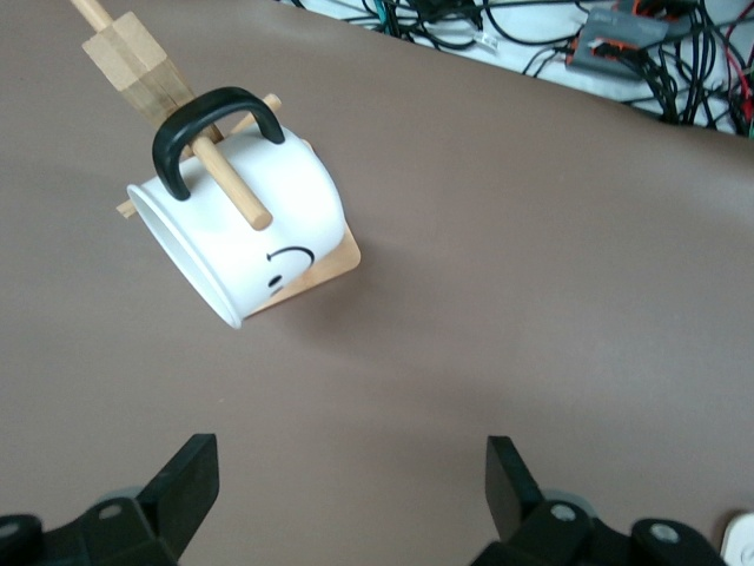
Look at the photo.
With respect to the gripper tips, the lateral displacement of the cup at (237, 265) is 2.4 inches to the left.
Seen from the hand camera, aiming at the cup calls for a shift up.
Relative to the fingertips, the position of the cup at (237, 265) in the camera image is higher.
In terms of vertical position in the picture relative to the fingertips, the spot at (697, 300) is further up.
